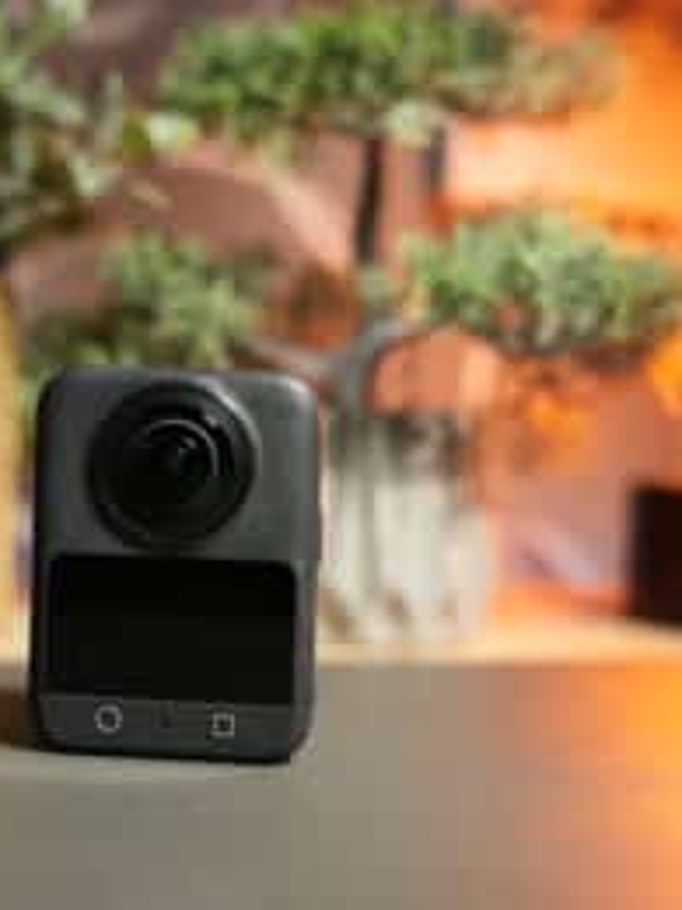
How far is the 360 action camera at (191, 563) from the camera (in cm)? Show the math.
Endpoints: (174, 369), (174, 757)
Actual size ≈ 8.4 cm
Apparent size = 757 − 369 = 388 px
Focal length ≈ 1360 px
Distance from the camera = focal length × actual size ÷ apparent size = 1360 × 8.4 ÷ 388 = 29.4 cm
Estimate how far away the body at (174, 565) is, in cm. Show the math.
Endpoints: (174, 370), (174, 758)
Actual size ≈ 8.3 cm
Apparent size = 758 − 370 = 388 px
Distance from the camera = focal length × actual size ÷ apparent size = 1360 × 8.3 ÷ 388 = 29.1 cm
